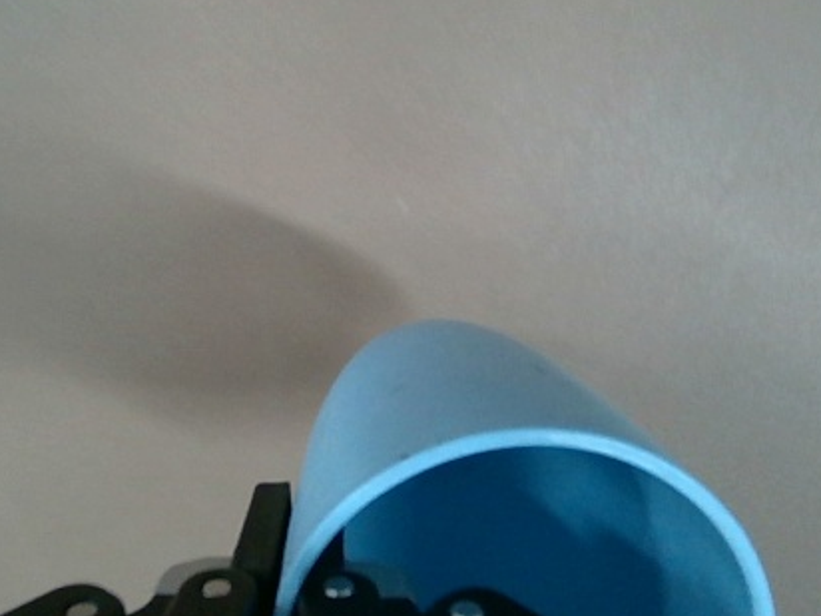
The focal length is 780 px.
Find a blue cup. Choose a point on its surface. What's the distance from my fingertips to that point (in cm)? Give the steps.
Where the fingertips would meet: at (296, 561), depth ≈ 16.4 cm
Blue cup: at (628, 531), depth ≈ 16.6 cm
Forward = object depth - fingertip depth = 16.6 - 16.4 = 0.2 cm
Right of the fingertips ≈ 7.2 cm
Down from the fingertips ≈ -0.6 cm
Distance = √(forward² + right² + down²) = √(0.2² + 7.2² + (-0.6)²) = 7.2 cm
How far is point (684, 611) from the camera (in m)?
0.14
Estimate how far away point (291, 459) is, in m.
0.27
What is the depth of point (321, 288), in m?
0.26
